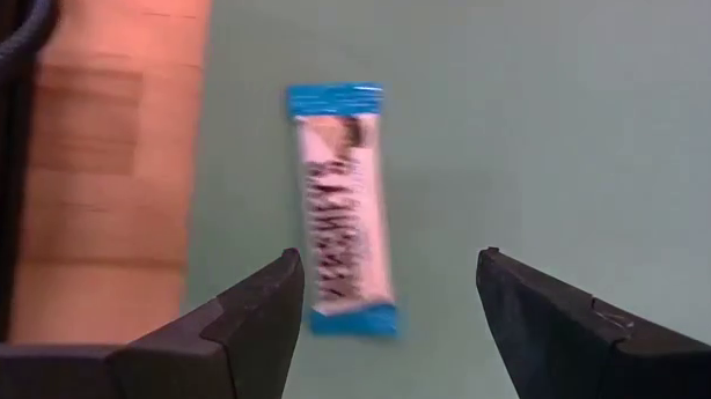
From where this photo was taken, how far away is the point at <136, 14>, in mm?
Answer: 137 mm
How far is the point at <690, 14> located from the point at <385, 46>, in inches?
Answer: 6.2 in
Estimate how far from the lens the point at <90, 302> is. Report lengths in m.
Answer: 0.134 m
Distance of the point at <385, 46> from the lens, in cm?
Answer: 15.5 cm
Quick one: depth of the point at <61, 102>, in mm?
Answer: 132 mm
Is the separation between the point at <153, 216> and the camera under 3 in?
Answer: No
